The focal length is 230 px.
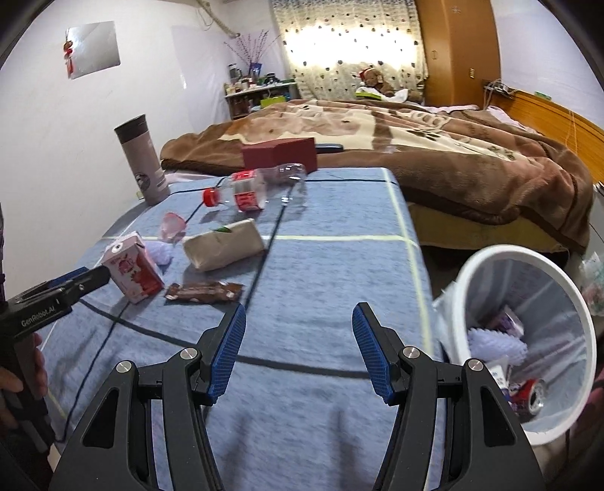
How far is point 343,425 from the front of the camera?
0.12 m

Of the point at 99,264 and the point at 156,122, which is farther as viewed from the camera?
the point at 156,122

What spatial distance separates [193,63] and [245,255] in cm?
213.2

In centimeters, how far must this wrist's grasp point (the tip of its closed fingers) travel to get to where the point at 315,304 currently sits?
7.3

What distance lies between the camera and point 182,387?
0.06 meters

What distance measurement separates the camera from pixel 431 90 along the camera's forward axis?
5.309ft

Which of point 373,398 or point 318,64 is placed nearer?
point 373,398

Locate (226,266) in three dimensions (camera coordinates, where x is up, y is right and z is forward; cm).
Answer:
(-1.7, -7.9, 25.5)

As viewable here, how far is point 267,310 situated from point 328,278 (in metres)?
0.07

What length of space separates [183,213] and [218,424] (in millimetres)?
343

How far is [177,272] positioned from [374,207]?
0.874ft

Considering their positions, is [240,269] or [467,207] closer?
[240,269]

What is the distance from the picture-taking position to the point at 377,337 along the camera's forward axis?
8.5 cm

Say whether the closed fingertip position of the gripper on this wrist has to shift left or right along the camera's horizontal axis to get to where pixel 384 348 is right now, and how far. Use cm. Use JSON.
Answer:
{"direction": "right", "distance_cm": 3.2}

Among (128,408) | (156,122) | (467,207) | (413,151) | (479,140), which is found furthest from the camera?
(156,122)

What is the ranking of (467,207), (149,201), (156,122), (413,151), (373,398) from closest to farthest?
(373,398) < (149,201) < (467,207) < (413,151) < (156,122)

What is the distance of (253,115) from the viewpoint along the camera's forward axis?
117.0 centimetres

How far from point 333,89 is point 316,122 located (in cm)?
169.7

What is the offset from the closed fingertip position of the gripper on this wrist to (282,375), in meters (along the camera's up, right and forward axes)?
(-0.056, -0.012, 0.026)

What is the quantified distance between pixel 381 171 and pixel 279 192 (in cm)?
19.5

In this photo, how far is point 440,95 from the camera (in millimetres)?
1466

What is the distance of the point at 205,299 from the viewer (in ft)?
0.71

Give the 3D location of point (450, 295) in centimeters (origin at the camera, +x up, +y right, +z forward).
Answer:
(-4.1, 14.2, 17.9)

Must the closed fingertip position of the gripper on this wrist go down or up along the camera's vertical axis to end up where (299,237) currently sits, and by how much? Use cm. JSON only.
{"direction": "up", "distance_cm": 5.3}

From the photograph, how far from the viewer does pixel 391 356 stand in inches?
2.90

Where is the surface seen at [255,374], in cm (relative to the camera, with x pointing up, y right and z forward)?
(-9.4, -3.1, 15.8)

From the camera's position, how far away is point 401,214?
11.00 inches
